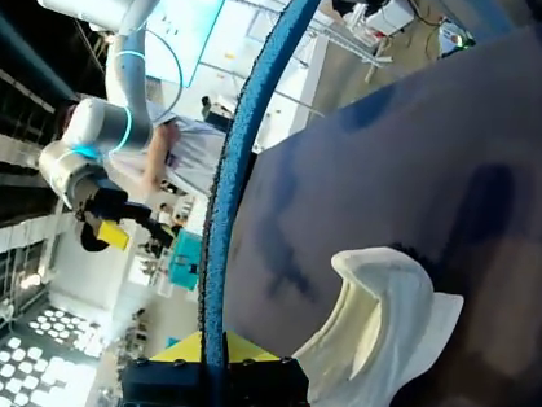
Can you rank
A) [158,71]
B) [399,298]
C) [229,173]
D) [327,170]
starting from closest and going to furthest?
[229,173]
[399,298]
[327,170]
[158,71]

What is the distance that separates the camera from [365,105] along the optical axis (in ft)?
1.498

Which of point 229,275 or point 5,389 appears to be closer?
point 229,275

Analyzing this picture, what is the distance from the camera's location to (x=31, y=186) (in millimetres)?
4467

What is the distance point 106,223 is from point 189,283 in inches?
50.24

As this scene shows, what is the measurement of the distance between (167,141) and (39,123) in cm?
558.7

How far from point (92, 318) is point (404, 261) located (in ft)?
26.667

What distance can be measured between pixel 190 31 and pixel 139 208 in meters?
1.643

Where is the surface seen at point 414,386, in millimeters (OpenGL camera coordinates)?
(144, -159, -185)

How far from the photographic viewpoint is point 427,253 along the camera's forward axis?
24.9 cm

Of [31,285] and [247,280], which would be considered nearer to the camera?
[247,280]

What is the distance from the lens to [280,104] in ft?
10.994

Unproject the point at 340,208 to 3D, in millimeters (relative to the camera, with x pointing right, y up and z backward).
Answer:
(113, -6, -430)

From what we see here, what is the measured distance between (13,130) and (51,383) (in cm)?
601.9

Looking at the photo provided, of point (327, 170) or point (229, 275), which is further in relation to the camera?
point (229, 275)

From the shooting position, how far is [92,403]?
14.131 feet

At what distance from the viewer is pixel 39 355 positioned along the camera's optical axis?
13.835 feet

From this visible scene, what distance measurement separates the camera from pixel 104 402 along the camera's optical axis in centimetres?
451.4

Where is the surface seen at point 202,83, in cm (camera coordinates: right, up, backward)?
(-105.1, 201.2, -414.8)

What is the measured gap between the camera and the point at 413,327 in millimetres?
174

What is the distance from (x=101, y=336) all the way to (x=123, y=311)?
1.153 meters

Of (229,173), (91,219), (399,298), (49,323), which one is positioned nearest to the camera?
(229,173)

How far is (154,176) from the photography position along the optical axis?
1148 millimetres
